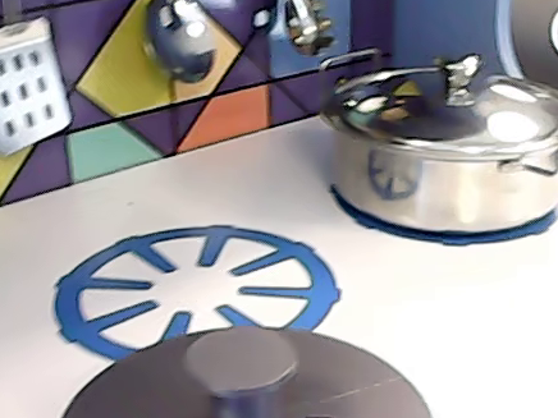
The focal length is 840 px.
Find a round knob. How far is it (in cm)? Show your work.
Location: (243, 363)
Endpoints: (213, 398), (296, 362)
Span in pixels = sqrt((296 - 213)**2 + (398 - 362)**2) = 90 px
Real span ~ 2.2 cm
Depth = focal length * real span / span in pixels = 840 * 2.2 / 90 = 20.5 cm
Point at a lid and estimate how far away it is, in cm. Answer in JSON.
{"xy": [506, 119], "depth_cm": 31.5}
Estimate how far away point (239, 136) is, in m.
0.432
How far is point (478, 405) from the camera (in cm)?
22.5
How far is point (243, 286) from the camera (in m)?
0.292
